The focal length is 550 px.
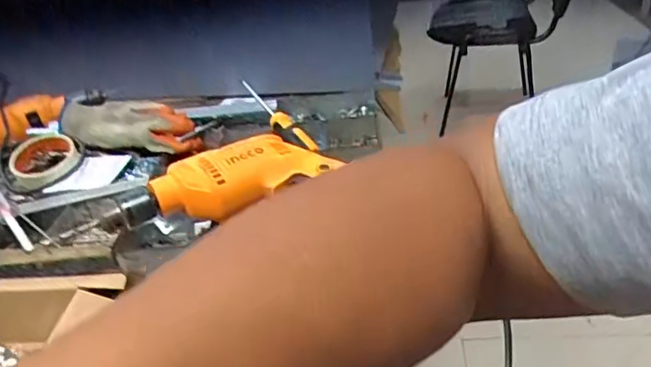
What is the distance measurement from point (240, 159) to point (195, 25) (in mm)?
345

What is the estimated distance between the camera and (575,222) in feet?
0.699

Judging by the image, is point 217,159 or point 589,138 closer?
point 589,138

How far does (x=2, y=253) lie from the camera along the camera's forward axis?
2.133ft

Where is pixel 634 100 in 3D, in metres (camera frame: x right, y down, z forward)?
(0.124, -0.033, 0.220)

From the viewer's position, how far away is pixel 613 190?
0.680 ft

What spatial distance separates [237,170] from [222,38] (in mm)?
342

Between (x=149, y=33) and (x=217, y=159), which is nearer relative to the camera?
(x=217, y=159)

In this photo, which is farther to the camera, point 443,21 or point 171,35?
point 443,21

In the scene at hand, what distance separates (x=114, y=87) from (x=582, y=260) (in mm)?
1101

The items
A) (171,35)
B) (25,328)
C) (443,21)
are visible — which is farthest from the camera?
(443,21)

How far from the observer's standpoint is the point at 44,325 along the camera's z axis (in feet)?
1.850

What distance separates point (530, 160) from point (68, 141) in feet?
2.467

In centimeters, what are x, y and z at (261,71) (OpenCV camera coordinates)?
(-11.9, -20.7, 101.7)

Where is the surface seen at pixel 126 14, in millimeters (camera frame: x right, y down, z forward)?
(-333, -283, 920)

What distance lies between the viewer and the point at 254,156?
2.031ft

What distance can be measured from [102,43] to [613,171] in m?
1.004

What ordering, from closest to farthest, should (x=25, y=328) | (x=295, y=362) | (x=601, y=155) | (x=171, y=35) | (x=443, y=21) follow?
(x=295, y=362)
(x=601, y=155)
(x=25, y=328)
(x=171, y=35)
(x=443, y=21)

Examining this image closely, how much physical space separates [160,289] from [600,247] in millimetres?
162

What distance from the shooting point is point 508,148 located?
236 millimetres

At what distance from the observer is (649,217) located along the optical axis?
0.202 metres

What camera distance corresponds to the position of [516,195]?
0.225m

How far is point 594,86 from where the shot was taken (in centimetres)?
23.8
